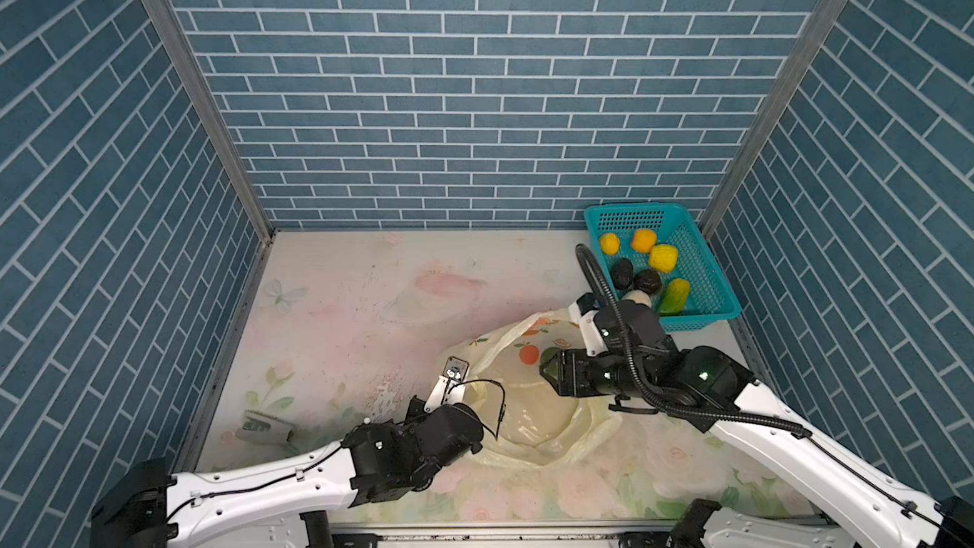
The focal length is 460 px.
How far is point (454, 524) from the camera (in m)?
0.801
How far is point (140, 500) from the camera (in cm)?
47.3
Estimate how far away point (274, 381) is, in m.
0.962
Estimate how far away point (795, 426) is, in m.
0.444
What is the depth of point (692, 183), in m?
1.168
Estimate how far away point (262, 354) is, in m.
1.003
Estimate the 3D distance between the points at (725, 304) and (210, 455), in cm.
109.4
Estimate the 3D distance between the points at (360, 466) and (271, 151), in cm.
83.1
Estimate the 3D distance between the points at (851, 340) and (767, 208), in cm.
34.4
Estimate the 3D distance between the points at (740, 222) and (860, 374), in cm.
46.4
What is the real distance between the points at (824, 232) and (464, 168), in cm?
74.7
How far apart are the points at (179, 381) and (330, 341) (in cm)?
29.3
